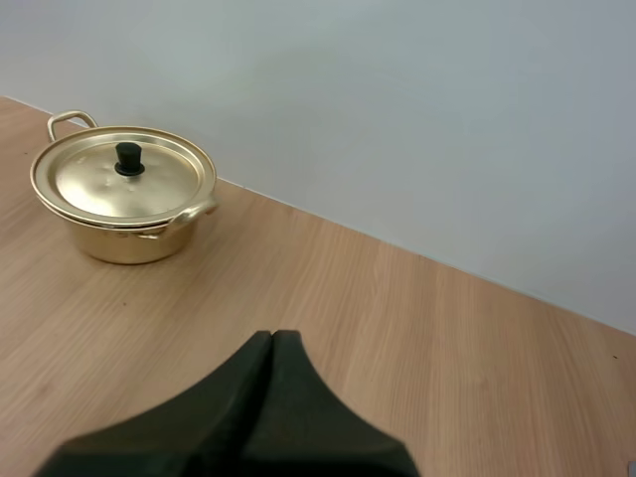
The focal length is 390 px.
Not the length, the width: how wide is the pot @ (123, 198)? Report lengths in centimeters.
About 17.4 centimeters, judging by the image.
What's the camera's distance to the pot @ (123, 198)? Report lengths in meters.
0.362 meters from the camera.
